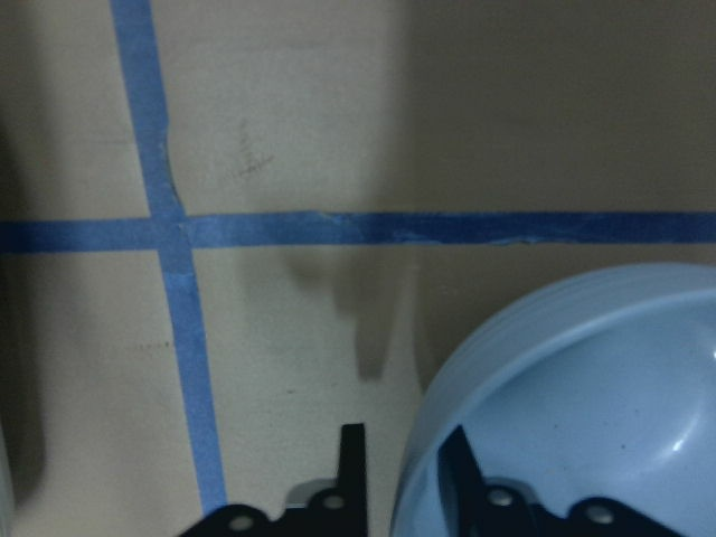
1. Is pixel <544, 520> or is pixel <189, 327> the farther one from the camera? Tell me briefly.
As for pixel <544, 520> and pixel <189, 327>, the farther away is pixel <189, 327>.
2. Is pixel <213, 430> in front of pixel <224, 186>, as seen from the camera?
nope
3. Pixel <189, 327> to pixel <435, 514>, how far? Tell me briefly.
Going straight from pixel <189, 327> to pixel <435, 514> covers 9.2 cm.
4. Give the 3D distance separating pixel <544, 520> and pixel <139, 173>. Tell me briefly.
The segment joining pixel <544, 520> and pixel <139, 173> has a length of 13.3 cm.
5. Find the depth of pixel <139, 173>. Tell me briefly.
Pixel <139, 173> is at a depth of 14.4 cm.
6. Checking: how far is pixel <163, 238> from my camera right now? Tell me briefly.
Measured from the camera, pixel <163, 238> is 15.1 cm away.
